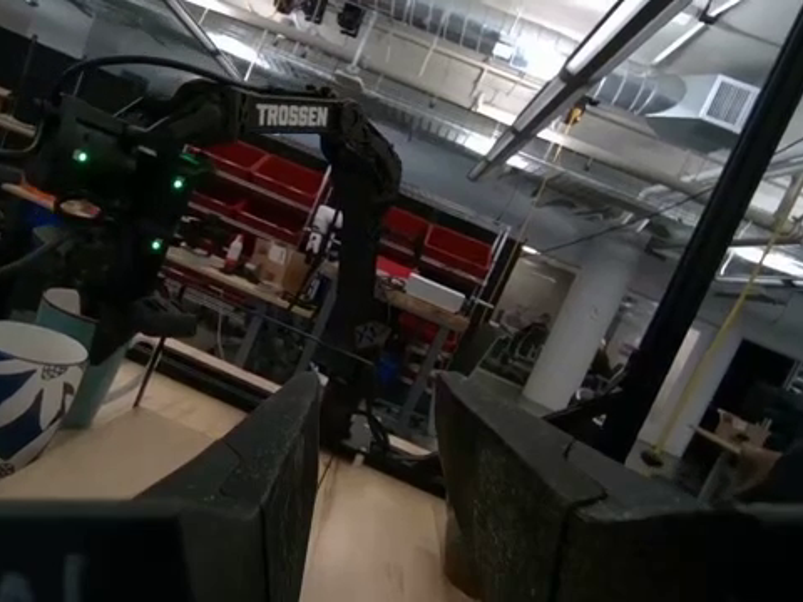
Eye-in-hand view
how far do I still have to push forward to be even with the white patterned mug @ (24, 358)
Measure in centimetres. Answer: ~26.3 centimetres
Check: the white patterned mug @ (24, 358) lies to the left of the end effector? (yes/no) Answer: yes
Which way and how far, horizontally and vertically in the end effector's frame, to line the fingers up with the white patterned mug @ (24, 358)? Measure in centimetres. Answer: 24.0 centimetres left and 11.7 centimetres down
